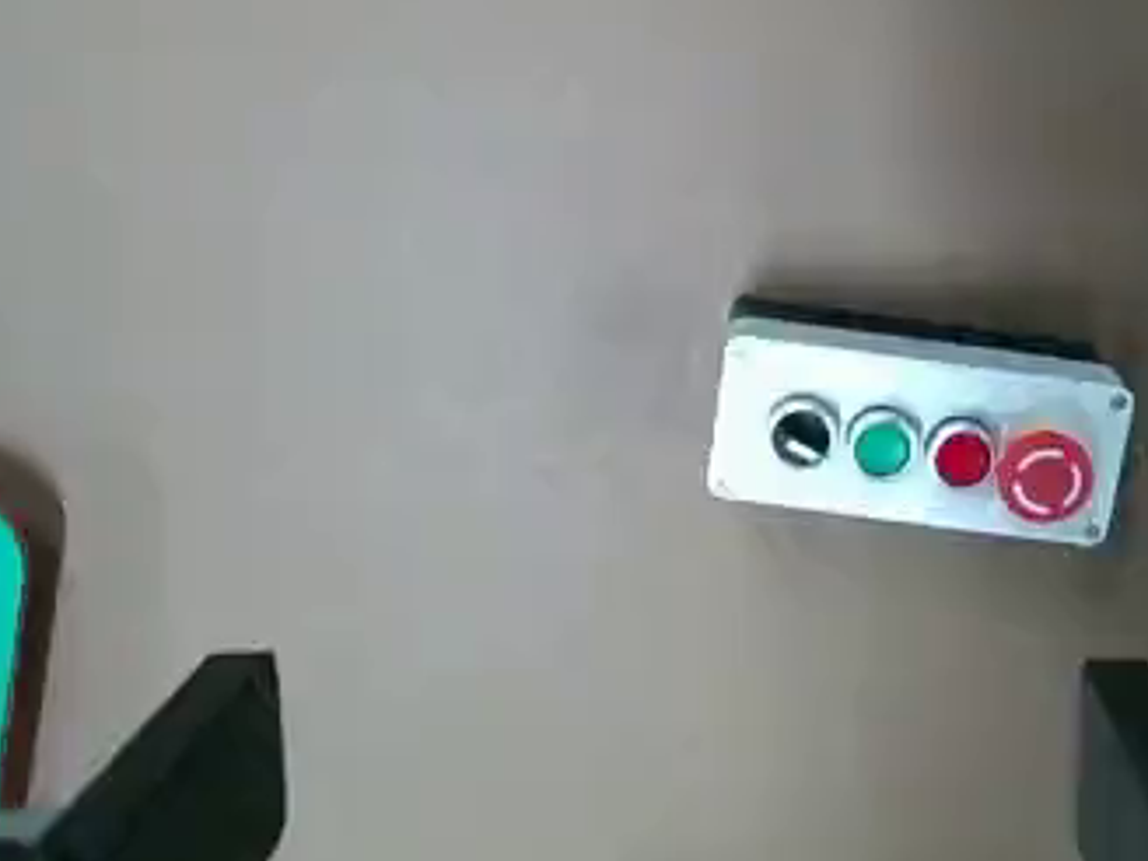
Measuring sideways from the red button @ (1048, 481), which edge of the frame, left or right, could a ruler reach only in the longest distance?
left
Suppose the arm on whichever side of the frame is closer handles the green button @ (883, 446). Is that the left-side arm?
no
